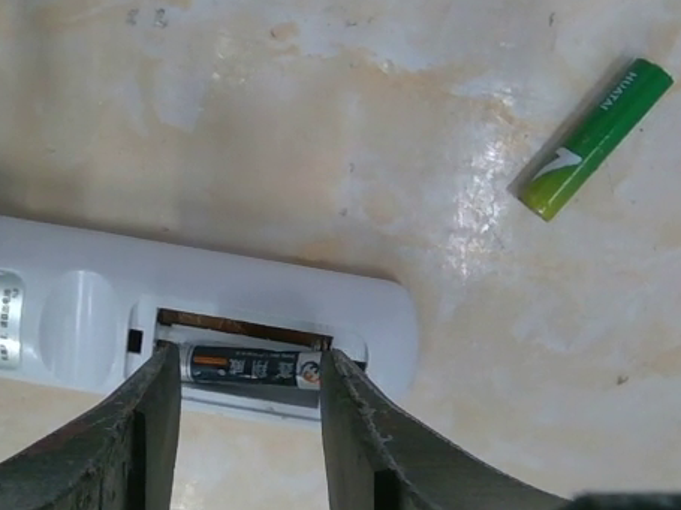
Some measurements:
point <594, 377> camera depth: 19.6 centimeters
3D dist point <105, 26> to point <89, 181>: 4.0 centimeters
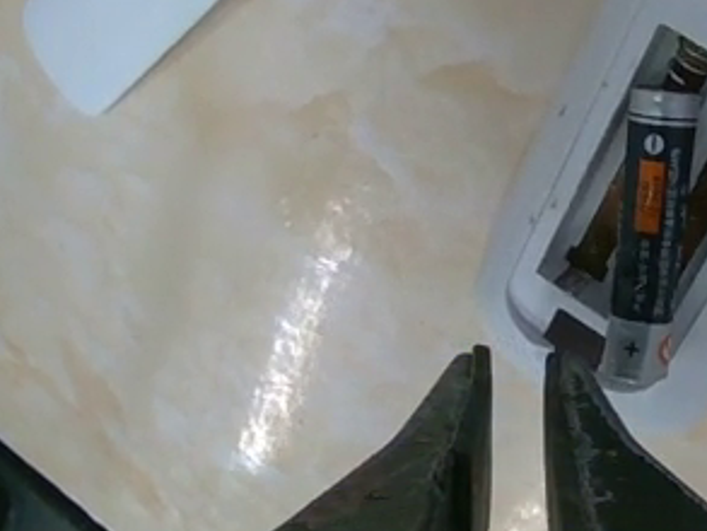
point <582, 138> camera depth: 14.8 centimeters
3D dist point <372, 170> to point <582, 138>: 5.7 centimeters
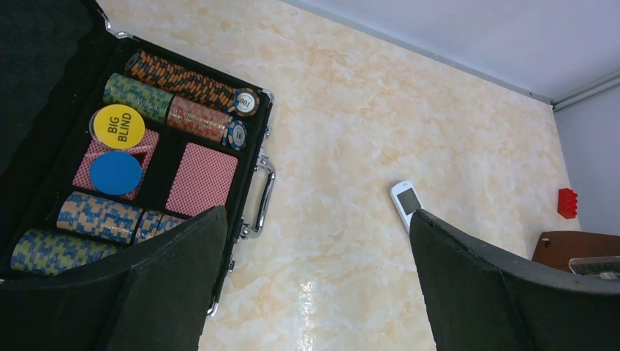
point <295, 115> camera depth: 49.5 centimeters
3D dist point <295, 115> to point <512, 73>: 60.9 centimeters
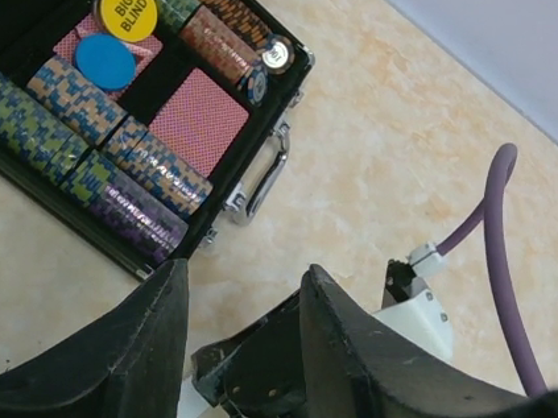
point <475, 240> camera depth: 69.0 centimeters
3D dist point <449, 92> to point <476, 326>: 30.7 centimeters
